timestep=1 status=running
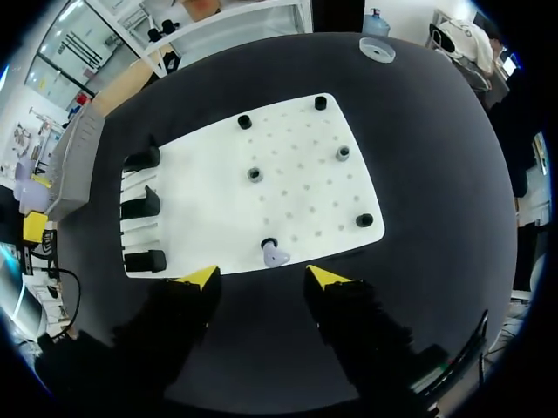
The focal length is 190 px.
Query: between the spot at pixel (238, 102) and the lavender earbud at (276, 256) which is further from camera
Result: The spot at pixel (238, 102).
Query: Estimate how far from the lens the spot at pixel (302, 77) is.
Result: 189 mm.
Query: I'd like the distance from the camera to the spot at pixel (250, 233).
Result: 157 mm.
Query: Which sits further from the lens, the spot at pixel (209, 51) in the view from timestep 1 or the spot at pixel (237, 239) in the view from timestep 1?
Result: The spot at pixel (209, 51) in the view from timestep 1.
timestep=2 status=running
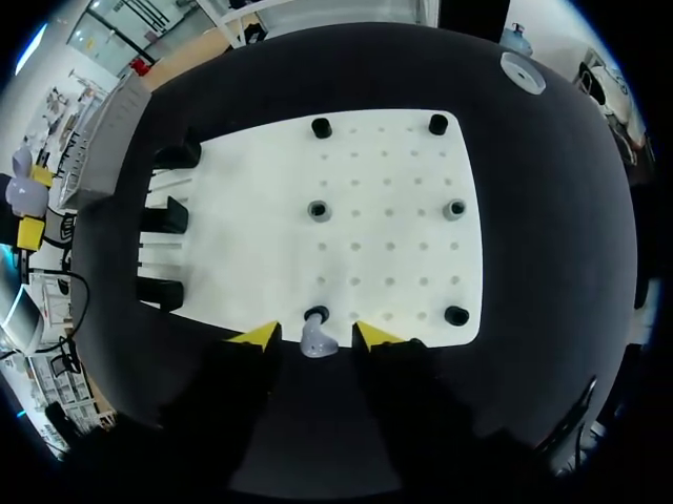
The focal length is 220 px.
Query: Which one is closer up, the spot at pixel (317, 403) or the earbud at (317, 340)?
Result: The earbud at (317, 340).
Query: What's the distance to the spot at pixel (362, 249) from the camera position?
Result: 128 mm.
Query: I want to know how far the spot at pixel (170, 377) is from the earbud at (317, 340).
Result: 189 mm.
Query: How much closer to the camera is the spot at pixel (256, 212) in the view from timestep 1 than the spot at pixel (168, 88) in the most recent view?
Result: 82 mm.
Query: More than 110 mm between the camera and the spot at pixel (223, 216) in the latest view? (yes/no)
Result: Yes.
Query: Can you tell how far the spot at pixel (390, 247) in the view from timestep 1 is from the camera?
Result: 137 mm.
